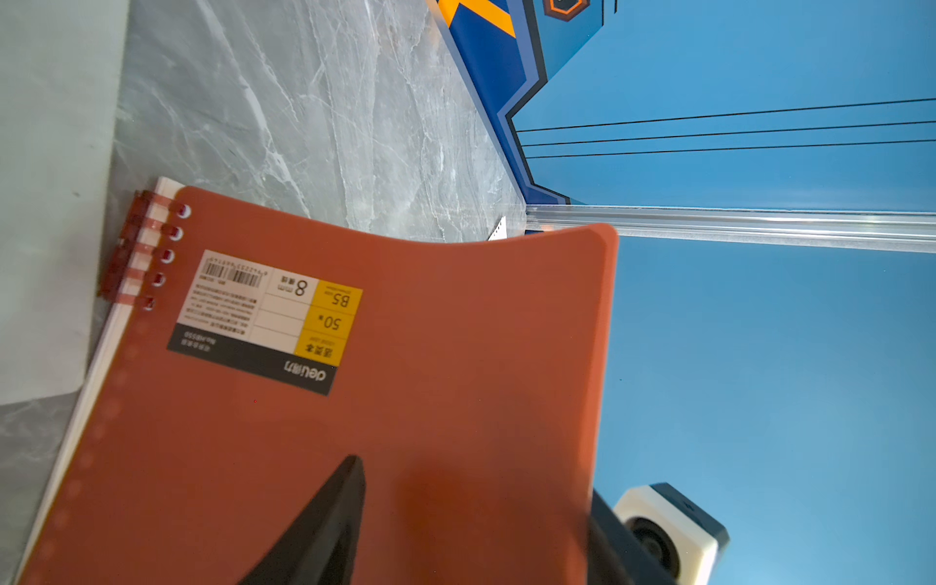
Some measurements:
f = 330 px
How far is the fingertip position from the small frosted notebook at (300, 342)? Give it in cm.

6.7

